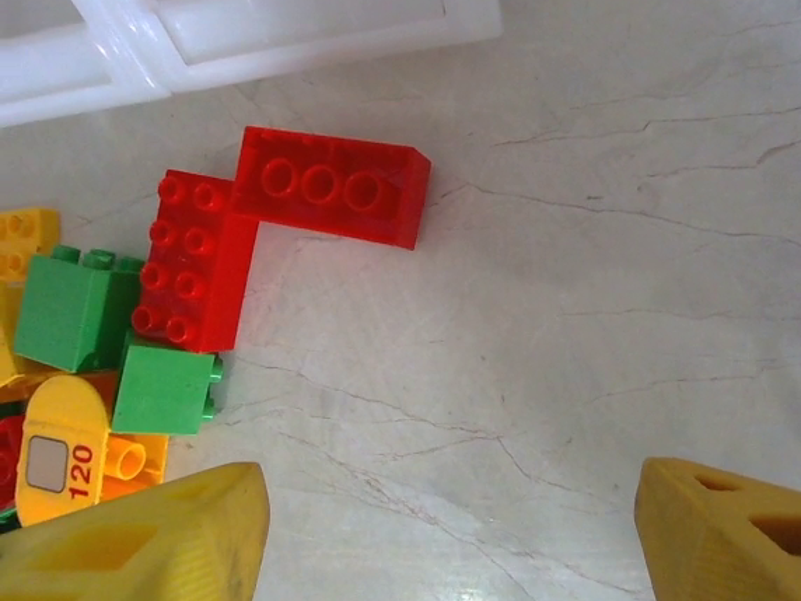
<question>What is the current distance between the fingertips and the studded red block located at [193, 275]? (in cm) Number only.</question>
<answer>14.0</answer>
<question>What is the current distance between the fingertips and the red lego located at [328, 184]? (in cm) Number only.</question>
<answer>12.1</answer>
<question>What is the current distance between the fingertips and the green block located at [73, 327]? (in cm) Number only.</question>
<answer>17.2</answer>
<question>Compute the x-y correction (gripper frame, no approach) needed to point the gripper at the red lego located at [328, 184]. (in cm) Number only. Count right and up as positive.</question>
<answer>(-4.0, 2.1)</answer>
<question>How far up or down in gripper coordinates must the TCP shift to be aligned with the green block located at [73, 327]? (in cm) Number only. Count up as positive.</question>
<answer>-2.9</answer>
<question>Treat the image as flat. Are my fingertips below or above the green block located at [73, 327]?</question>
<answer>below</answer>
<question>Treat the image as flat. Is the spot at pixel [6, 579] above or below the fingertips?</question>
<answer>below</answer>
